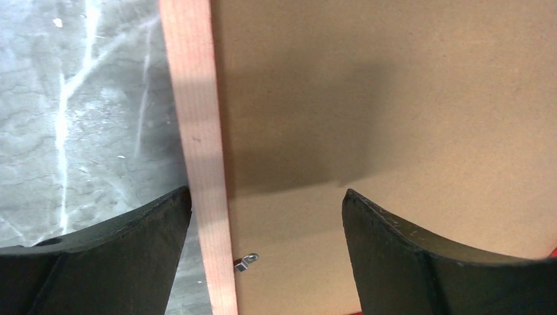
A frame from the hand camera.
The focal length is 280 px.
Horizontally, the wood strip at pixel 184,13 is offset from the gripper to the left.
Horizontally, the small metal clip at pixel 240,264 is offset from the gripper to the left.
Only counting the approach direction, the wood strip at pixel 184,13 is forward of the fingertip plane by 2.0 cm.
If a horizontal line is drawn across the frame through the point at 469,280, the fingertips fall above it.
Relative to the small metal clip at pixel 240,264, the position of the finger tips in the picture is higher.
